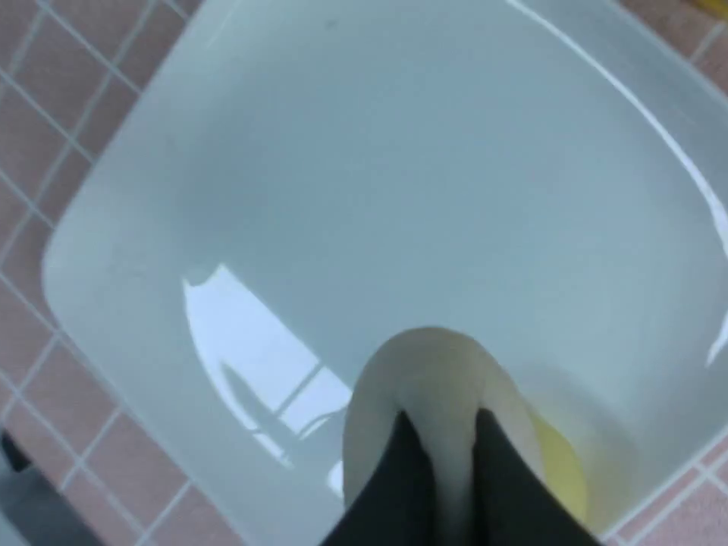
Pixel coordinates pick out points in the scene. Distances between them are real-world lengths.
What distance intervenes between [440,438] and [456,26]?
18.4 centimetres

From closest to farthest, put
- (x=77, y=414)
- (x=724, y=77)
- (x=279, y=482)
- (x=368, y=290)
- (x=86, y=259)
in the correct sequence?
(x=724, y=77) < (x=368, y=290) < (x=279, y=482) < (x=86, y=259) < (x=77, y=414)

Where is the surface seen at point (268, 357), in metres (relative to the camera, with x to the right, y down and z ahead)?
(-0.039, 0.035, 0.287)

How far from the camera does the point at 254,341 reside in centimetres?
28.9

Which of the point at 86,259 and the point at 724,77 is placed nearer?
the point at 724,77

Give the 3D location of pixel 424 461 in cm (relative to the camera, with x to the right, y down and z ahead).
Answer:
(0.8, 2.6, 9.5)

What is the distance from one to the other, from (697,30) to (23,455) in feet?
1.163

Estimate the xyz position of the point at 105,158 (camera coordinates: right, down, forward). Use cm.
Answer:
(-10.5, -4.7, 29.2)

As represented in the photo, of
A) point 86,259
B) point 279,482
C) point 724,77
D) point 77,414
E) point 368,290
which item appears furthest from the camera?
point 77,414

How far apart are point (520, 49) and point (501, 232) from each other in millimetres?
63

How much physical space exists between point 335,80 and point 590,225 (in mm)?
110

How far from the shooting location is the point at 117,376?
1.020 feet

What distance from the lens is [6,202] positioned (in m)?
0.343

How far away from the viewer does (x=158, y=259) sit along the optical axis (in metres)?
0.304

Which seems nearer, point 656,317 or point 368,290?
point 656,317

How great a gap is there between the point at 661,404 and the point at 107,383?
0.229m

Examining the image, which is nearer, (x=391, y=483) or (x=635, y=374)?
(x=391, y=483)

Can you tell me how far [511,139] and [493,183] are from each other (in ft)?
0.054

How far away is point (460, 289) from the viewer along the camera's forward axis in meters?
0.252

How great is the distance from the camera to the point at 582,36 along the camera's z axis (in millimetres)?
219

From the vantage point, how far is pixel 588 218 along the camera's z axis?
23.2cm

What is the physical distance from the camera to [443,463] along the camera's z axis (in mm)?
94

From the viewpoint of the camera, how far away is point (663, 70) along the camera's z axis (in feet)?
0.707
